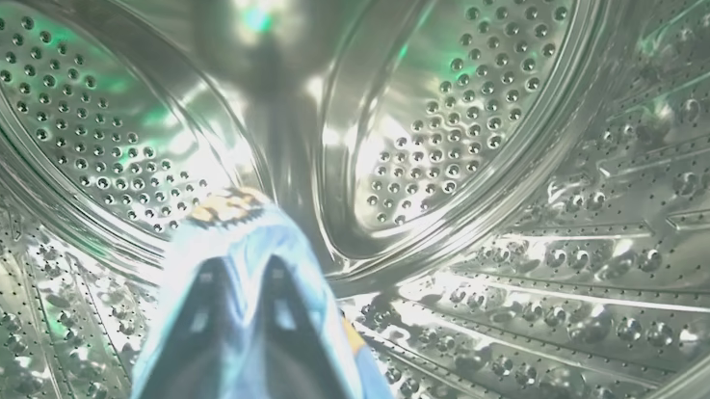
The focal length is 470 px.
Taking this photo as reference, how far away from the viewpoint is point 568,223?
325 millimetres

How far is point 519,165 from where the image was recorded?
1.166ft

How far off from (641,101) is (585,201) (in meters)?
0.065

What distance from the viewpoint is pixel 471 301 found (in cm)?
34.3

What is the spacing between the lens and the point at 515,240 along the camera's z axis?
350 mm

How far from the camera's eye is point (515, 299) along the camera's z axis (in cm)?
32.7

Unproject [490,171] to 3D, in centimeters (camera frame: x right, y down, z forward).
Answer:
(9.2, -2.0, 36.3)

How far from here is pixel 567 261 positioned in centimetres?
31.4

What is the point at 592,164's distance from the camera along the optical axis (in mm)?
321

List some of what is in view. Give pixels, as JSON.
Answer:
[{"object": "garment", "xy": [236, 226]}, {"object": "drum", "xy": [506, 92]}]

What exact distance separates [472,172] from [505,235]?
0.048 meters

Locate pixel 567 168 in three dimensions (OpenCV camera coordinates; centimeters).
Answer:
(13.1, -2.0, 33.6)

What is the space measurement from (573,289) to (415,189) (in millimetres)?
117

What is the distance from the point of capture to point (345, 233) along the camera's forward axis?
37.3 cm
